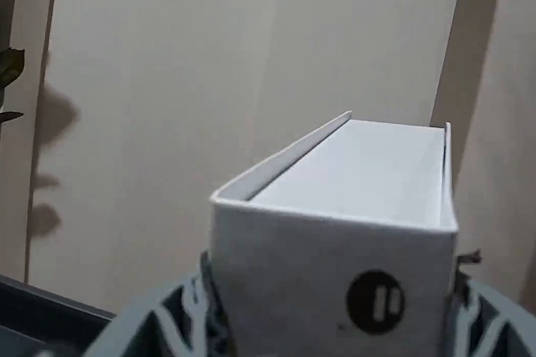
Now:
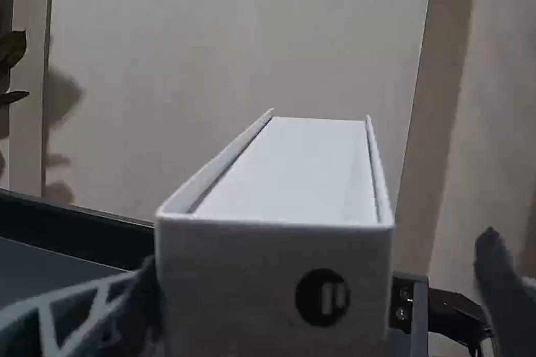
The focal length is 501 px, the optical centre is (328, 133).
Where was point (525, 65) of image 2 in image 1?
[535, 118]
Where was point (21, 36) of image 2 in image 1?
[19, 55]
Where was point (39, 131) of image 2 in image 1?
[30, 151]
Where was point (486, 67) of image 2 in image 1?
[496, 118]
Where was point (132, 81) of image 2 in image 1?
[130, 106]
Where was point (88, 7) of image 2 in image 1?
[89, 26]
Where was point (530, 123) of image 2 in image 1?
out of view
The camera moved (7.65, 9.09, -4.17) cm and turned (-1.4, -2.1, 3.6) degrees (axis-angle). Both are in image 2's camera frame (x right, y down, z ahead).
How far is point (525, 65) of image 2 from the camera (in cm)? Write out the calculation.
Same point in image 1: (535, 118)
Lens distortion: small
Without the rotation = (535, 118) rotated by (1.4, 2.1, -3.6) degrees = (555, 92)
Disparity in x = 555 - 525 = 30 px
Pixels from centre = 555 - 328 = 227 px
Depth = (focal length × move right - pixels from centre × move ahead) / disparity = (501 × 7.65 - 227 × (-4.17)) / 30 = (3832.65 - (-946.59)) / 30 = 4779.24 / 30 = 159.3 cm
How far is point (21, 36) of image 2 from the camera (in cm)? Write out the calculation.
Same point in image 1: (19, 55)
Lens distortion: too large to triangulate
Depth by eye ≈ 144.5 cm
